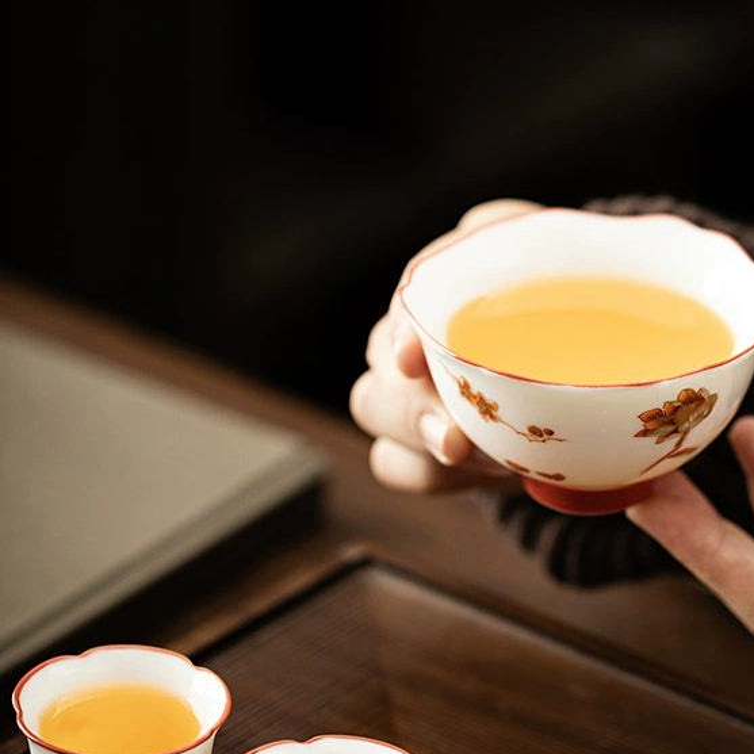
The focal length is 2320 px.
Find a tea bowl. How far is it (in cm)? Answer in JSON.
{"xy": [592, 418], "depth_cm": 62.4}
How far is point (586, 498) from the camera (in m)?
0.675
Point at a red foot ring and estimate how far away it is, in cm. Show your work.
Location: (586, 497)
Endpoints: (527, 493), (645, 498)
Size in the image = √((645 − 527)² + (498 − 493)²) = 118 px
Physical size ≈ 3.4 cm
Depth = focal length × physical size / size in the image = 2320 × 3.4 / 118 = 66.8 cm
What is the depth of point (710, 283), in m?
0.683
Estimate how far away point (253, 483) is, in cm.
86.5
